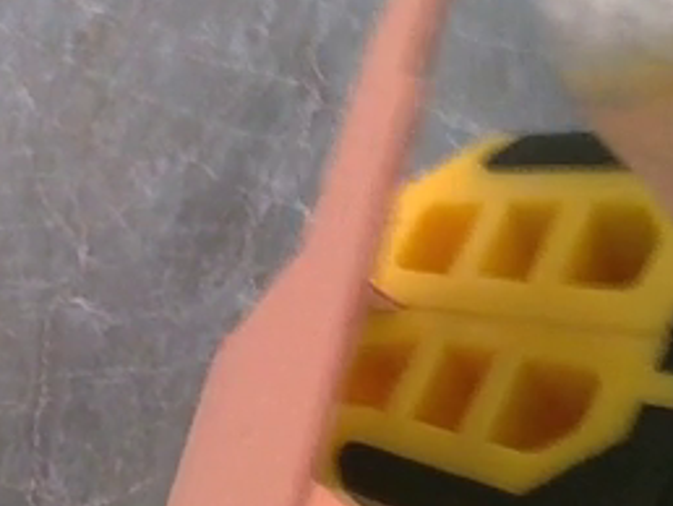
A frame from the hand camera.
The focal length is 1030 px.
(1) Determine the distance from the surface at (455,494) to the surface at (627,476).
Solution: Around 18mm
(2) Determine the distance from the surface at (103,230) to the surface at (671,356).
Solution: Around 190mm
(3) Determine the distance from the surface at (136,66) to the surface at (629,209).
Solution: Around 190mm
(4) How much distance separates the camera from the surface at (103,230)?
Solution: Around 269mm
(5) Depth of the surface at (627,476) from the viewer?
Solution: Around 100mm
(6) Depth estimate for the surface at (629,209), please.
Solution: Around 118mm
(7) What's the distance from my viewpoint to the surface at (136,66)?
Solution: Around 281mm
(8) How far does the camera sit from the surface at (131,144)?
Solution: Around 276mm
